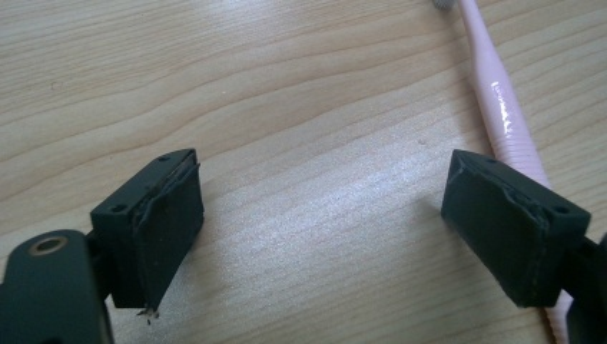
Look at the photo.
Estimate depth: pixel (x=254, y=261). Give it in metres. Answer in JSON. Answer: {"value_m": 0.098}
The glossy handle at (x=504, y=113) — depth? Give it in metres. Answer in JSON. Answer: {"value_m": 0.116}
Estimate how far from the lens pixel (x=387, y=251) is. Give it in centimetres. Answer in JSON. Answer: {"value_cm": 10.1}
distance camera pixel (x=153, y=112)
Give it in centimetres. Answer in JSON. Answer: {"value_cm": 12.0}
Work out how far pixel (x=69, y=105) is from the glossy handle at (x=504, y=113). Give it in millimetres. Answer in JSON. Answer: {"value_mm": 167}
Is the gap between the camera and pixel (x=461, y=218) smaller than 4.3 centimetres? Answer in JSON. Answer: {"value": false}
